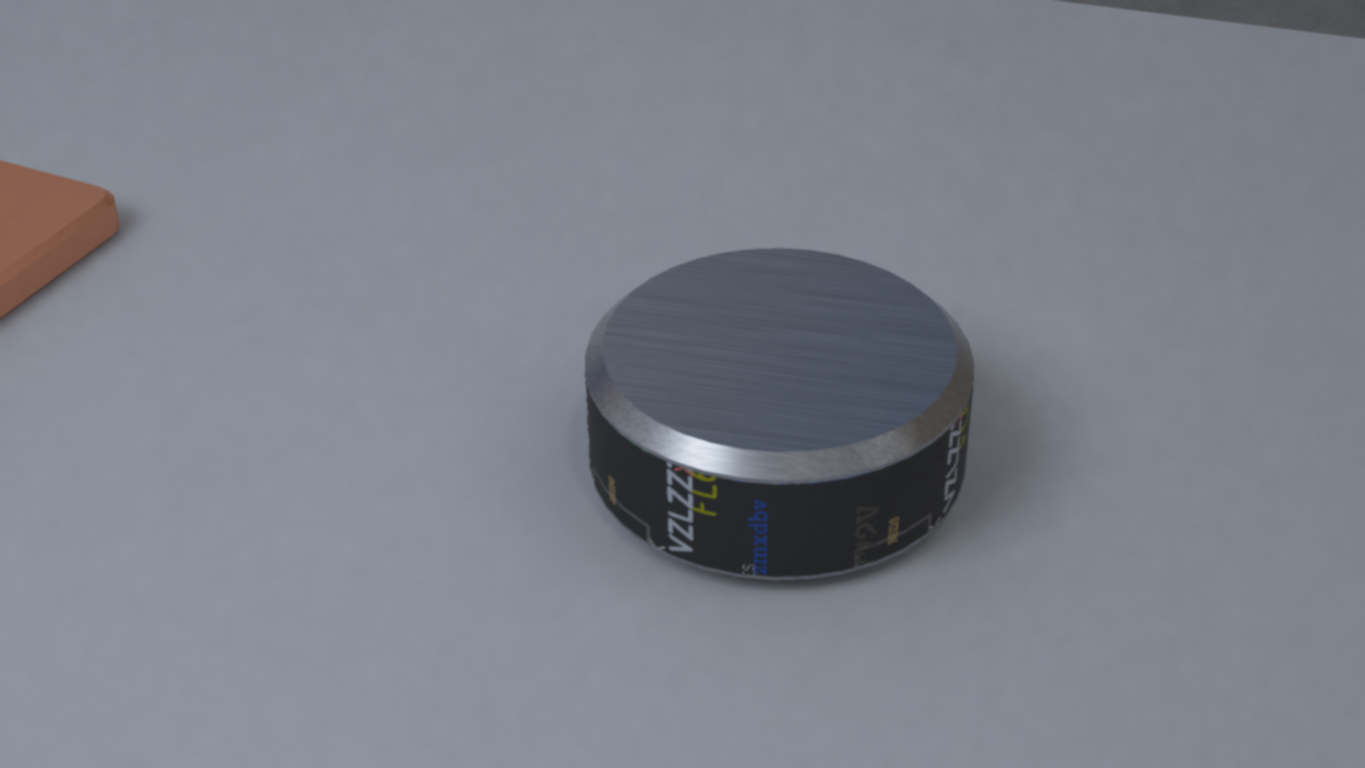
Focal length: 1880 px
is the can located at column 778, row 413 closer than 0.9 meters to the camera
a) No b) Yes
b
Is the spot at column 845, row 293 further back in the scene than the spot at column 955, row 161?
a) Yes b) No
b
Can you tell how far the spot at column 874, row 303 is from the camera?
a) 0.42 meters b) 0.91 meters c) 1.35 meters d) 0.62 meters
a
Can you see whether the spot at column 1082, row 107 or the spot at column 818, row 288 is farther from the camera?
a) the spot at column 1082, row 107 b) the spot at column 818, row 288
a
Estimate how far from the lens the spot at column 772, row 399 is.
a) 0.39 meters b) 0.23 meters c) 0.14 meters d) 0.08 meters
a
